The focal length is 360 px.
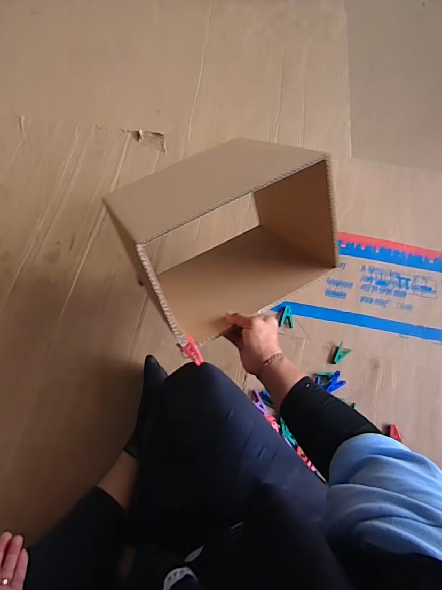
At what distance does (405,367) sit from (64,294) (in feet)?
2.545

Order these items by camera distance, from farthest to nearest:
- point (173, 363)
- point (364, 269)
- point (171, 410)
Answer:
point (364, 269)
point (173, 363)
point (171, 410)

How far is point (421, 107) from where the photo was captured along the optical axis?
111.4 centimetres

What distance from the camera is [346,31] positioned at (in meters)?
1.209

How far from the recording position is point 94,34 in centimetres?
120.2

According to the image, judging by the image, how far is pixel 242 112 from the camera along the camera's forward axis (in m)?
1.092

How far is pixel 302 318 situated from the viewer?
832 millimetres

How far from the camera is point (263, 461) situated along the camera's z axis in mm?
546

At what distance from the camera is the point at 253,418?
1.958 ft

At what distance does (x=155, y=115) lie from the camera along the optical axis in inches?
42.18

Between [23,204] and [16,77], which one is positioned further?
[16,77]

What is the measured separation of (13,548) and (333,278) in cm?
77.6

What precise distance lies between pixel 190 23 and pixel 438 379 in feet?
4.345

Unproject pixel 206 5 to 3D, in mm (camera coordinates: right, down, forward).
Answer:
(-49, -1006, 1270)

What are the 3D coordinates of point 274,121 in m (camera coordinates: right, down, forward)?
(0.159, -0.512, 1.078)

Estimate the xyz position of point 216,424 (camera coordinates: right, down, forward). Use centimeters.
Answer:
(-0.6, 19.7, 55.8)

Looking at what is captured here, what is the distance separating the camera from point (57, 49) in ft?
3.860

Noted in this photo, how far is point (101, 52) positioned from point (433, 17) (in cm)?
115.3

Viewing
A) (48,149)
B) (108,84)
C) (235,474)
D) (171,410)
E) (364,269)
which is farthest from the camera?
(108,84)

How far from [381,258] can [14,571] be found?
0.926m

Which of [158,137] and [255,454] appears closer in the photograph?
[255,454]

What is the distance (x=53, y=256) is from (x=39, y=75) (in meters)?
0.675

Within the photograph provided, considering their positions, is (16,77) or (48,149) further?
(16,77)
